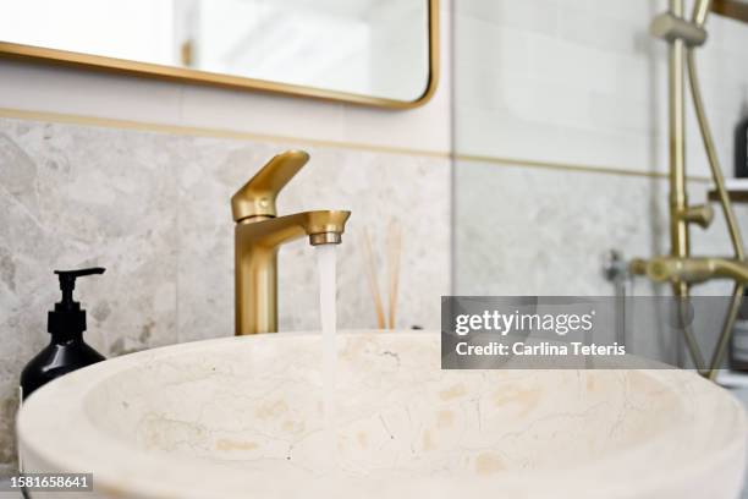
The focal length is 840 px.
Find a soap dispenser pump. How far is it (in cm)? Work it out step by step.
Pixel: (61, 338)
Edge pixels: (22, 400), (87, 269)
Apparent size = √((87 − 22)² + (400 − 269)²) = 146 px
True size ≈ 12.0 cm
Depth = focal length × true size ÷ apparent size = 840 × 12.0 ÷ 146 = 69.0 cm
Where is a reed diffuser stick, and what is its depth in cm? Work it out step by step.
Pixel: (394, 268)
Edge pixels: (391, 328), (395, 221)
Apparent size = √((395 − 391)² + (328 − 221)²) = 107 px
True size ≈ 12.4 cm
Depth = focal length × true size ÷ apparent size = 840 × 12.4 ÷ 107 = 97.3 cm
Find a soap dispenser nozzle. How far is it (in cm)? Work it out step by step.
Pixel: (71, 285)
Edge pixels: (55, 308), (93, 267)
Apparent size = √((93 − 55)² + (308 − 267)²) = 56 px
True size ≈ 4.7 cm
Depth = focal length × true size ÷ apparent size = 840 × 4.7 ÷ 56 = 70.5 cm
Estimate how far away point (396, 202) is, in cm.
97.8
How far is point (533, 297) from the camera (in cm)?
92.6
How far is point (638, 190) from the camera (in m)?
0.78
